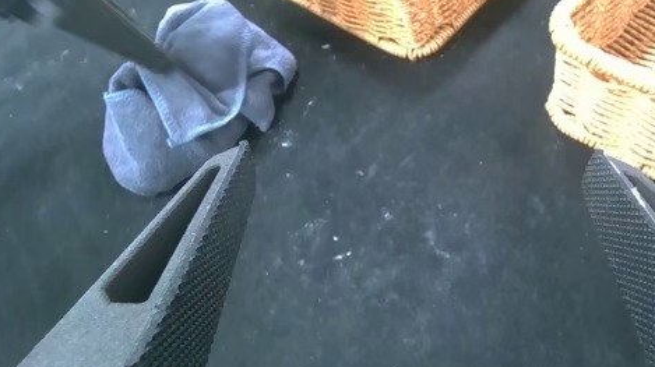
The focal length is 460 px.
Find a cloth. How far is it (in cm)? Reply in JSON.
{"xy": [182, 112], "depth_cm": 29.7}
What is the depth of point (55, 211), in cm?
35.9
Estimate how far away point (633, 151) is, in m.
0.237
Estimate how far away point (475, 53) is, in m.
0.319
